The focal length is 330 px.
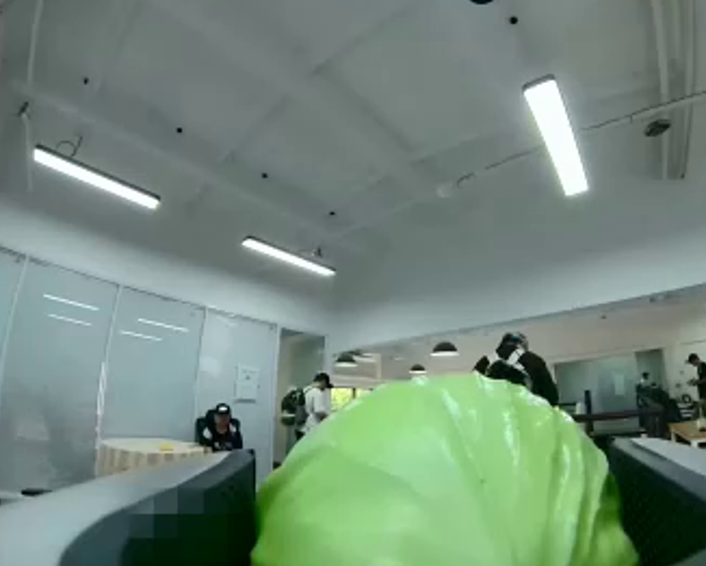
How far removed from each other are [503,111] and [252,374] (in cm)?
415.1

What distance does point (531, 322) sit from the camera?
3.30 m

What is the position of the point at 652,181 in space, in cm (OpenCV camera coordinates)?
(309.4, -115.7, 247.9)

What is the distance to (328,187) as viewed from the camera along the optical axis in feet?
12.59

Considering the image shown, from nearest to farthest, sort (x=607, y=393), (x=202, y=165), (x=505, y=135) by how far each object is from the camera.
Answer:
(x=505, y=135)
(x=202, y=165)
(x=607, y=393)

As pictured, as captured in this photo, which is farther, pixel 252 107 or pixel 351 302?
pixel 351 302

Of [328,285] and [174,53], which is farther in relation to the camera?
[328,285]

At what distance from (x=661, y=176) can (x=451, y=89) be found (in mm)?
2449

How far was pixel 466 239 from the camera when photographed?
4.02 m

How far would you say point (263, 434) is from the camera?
160.42 inches

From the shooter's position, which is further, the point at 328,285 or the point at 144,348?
the point at 328,285

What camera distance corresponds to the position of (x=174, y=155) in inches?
123.11

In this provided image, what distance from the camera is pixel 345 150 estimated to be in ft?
10.71

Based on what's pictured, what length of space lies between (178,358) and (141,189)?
1922 mm

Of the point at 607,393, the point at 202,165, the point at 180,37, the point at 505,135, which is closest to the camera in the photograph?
the point at 180,37

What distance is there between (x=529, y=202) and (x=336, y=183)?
2305mm

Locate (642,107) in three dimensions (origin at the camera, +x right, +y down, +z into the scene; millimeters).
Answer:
(2481, -1659, 2015)

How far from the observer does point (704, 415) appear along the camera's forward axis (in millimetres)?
1617

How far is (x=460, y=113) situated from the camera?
2638mm

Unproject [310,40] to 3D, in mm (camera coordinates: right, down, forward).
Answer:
(-386, -1799, 2188)

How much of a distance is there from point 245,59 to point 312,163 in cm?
130.4

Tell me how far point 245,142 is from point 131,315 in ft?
7.21

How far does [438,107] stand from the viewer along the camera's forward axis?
8.606 ft
